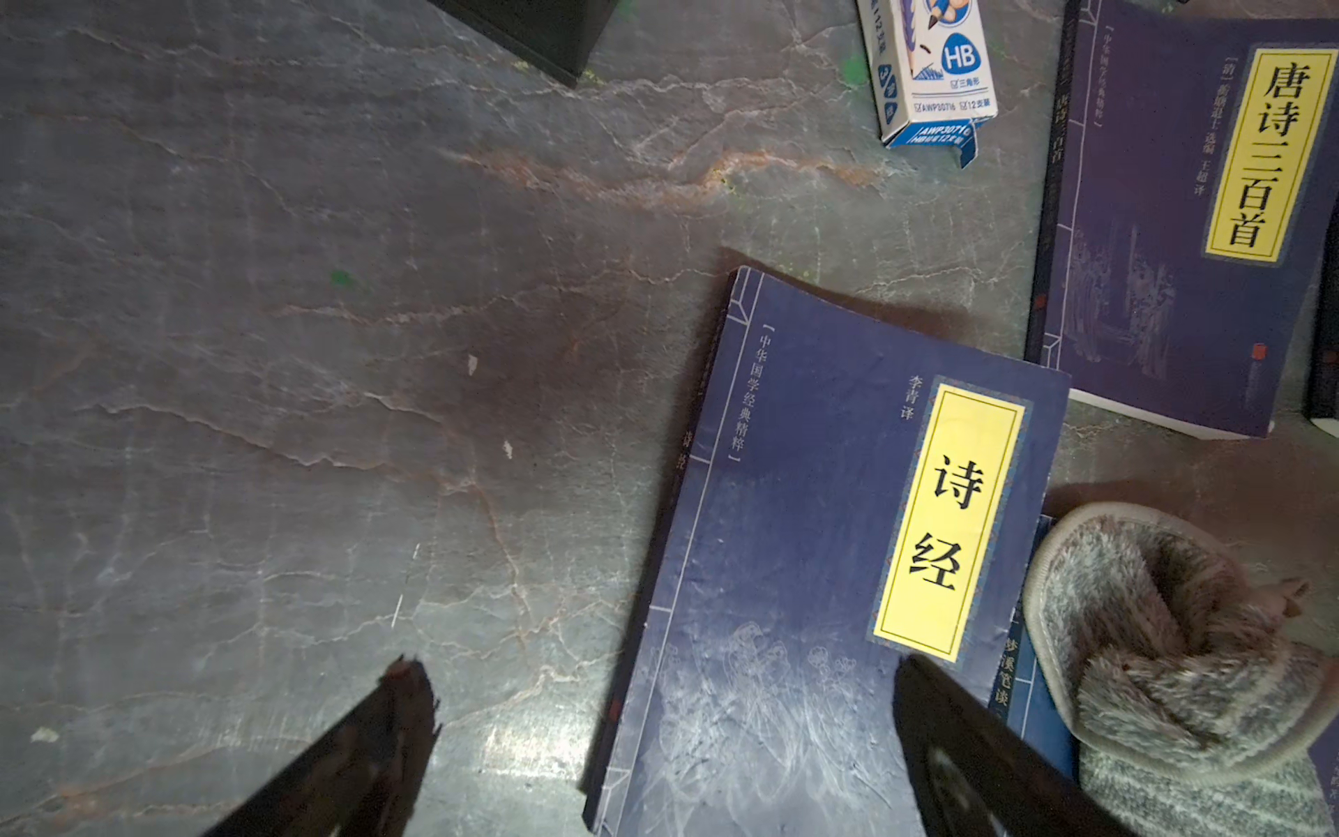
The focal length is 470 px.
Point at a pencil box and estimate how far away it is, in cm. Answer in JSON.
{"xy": [936, 64], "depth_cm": 19.5}
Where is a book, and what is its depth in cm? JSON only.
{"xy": [796, 580], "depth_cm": 17.6}
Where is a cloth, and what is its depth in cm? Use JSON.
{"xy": [1173, 653], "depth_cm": 19.7}
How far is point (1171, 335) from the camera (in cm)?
22.9
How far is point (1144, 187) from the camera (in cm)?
22.8
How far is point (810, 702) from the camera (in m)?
0.176
